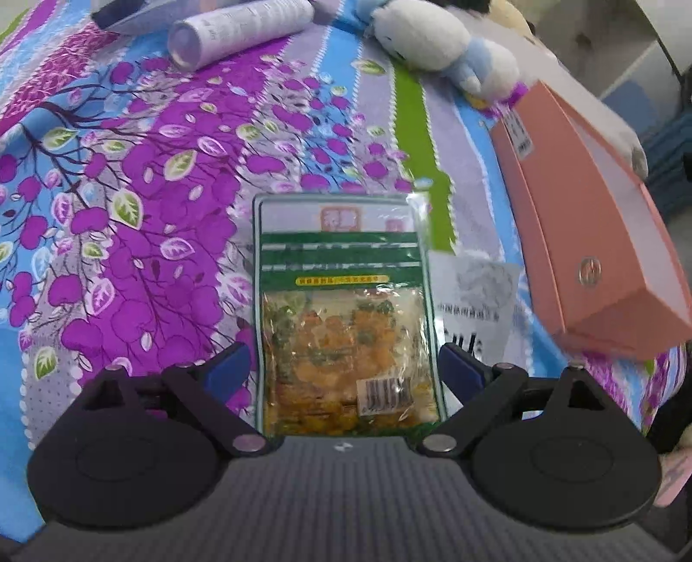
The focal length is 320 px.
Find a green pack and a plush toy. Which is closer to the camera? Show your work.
Green pack: at (346, 311), depth ~ 16.6 cm
Plush toy: at (440, 47), depth ~ 33.4 cm
Compare the depths: 16.6 < 33.4
Closer: green pack
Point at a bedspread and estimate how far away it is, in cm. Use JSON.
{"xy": [129, 215], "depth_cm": 16.8}
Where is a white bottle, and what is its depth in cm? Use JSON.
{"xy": [242, 30], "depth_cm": 25.2}
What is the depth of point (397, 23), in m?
0.328
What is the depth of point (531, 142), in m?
0.317
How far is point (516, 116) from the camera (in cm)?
35.0
